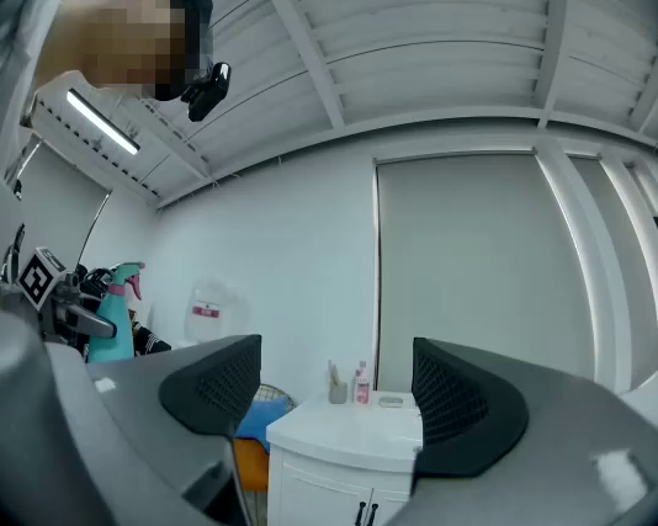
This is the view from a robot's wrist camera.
### Which has the larger distance to the camera, the surface at (435,304) or the surface at (387,123)?
surface at (387,123)

### Length of the straight line joining the surface at (386,211) and the surface at (463,315)? Report lengths in metres.
0.90

### How far is the surface at (463,315) from me, looking through this camera? Report lengths in metres.
0.93

### Which is at less depth: the surface at (202,235) or the surface at (229,99)?
surface at (229,99)

### Find the distance between the surface at (426,282) and the surface at (435,304). Report lengths in metres.
0.15

### Who's closer to the camera, the surface at (386,211) or the surface at (426,282)?
surface at (426,282)

